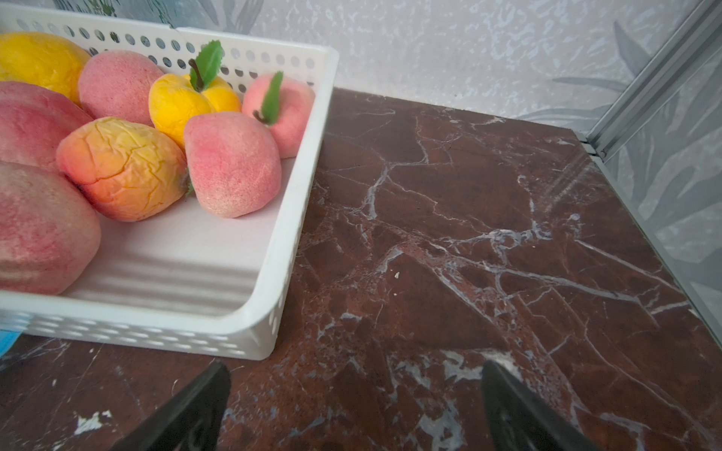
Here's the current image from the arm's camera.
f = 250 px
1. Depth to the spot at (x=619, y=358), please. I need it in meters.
0.176 meters
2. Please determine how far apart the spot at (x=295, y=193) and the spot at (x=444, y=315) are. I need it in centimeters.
13.3 centimeters
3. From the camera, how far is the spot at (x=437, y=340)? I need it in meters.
0.172 meters
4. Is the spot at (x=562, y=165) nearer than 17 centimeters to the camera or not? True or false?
False
